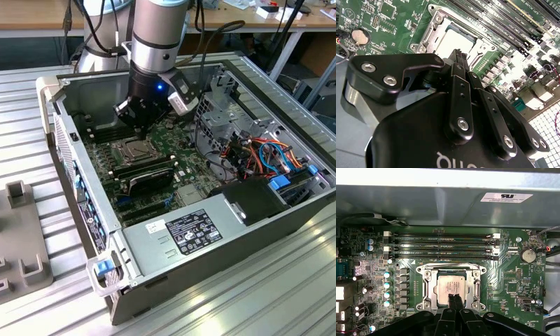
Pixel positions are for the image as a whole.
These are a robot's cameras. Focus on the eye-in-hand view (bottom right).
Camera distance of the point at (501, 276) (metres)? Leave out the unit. 0.210
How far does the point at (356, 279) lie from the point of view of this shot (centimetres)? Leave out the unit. 19.4
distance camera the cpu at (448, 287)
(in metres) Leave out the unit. 0.201
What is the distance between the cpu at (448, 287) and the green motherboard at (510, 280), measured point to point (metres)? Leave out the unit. 0.097
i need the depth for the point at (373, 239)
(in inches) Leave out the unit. 8.0
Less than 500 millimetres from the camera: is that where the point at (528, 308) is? yes
